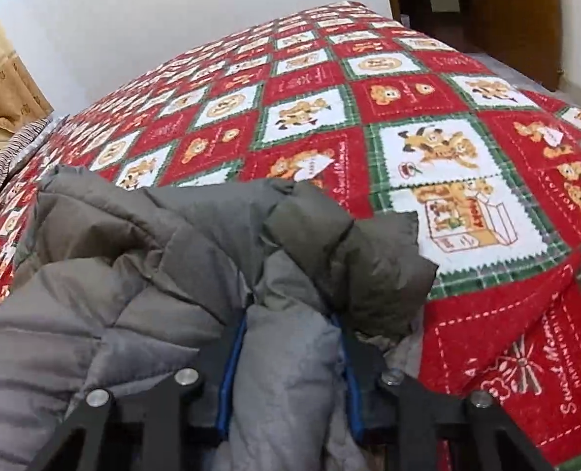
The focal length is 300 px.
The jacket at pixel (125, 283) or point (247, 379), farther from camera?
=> Looks like the jacket at pixel (125, 283).
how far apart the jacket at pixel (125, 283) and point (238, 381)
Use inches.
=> Close to 2.6 inches.
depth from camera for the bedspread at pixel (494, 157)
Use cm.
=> 15.2 centimetres, roughly.
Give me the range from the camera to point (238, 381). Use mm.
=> Somewhere near 80 millimetres.
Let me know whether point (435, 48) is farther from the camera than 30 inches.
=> no
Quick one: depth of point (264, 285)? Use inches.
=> Looks like 4.4 inches.
